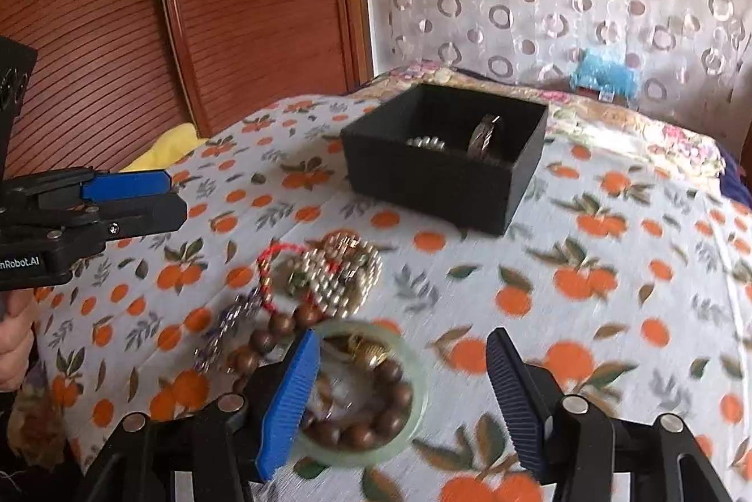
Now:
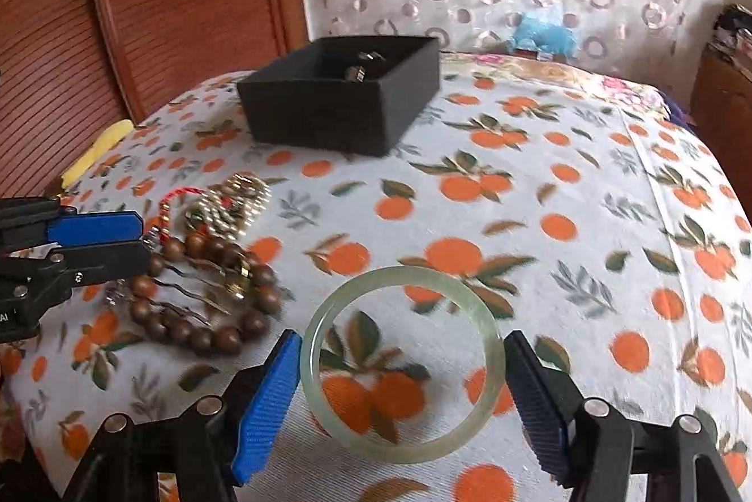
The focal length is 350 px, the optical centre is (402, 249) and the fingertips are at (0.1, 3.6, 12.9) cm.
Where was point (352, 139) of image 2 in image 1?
[468, 213]
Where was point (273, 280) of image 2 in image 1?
[402, 376]
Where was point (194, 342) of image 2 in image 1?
[322, 435]
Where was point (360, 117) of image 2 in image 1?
[480, 195]
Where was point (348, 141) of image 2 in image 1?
[462, 215]
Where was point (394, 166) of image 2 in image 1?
[509, 250]
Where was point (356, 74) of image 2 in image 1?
[480, 149]
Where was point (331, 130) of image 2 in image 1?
[446, 201]
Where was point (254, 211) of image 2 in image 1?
[366, 286]
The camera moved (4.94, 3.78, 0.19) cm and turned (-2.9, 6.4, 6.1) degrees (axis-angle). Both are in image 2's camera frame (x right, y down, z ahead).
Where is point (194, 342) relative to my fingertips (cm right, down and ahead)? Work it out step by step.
Same point in image 1: (322, 435)
Lens distortion: too large to triangulate
Estimated depth ≈ 13.2 cm
Right of the camera ≈ -9.3 cm
Down from the camera ≈ 4.2 cm
From the fingertips = (right, down, depth) - fingertips = (-9.3, 4.2, 13.2) - (0.1, 3.6, 12.9) = (-9.4, 0.6, 0.3) cm
Between the fingers? no
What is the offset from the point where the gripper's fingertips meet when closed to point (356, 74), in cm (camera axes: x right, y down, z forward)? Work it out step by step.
Same point in image 1: (480, 149)
Lens distortion: too large to triangulate
Estimated depth ≈ 23.3 cm
Right of the camera ≈ -3.4 cm
Down from the camera ≈ -12.9 cm
From the fingertips = (right, down, depth) - fingertips = (-3.4, -12.9, 23.3) - (0.1, 3.6, 12.9) = (-3.5, -16.5, 10.4) cm
Between the fingers? no
